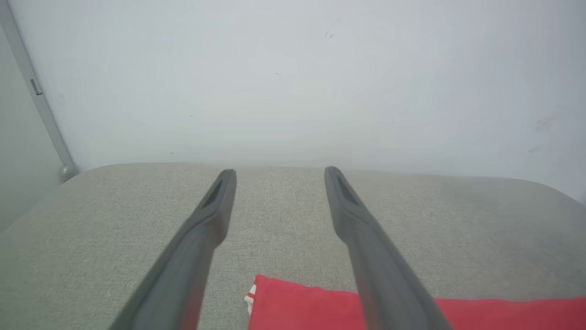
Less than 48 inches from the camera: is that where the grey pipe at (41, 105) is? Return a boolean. True
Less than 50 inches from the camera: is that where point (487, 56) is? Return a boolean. True
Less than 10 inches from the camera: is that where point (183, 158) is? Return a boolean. False
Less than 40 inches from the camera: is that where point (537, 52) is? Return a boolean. True
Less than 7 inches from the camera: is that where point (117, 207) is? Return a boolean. False
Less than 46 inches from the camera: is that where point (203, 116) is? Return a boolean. True
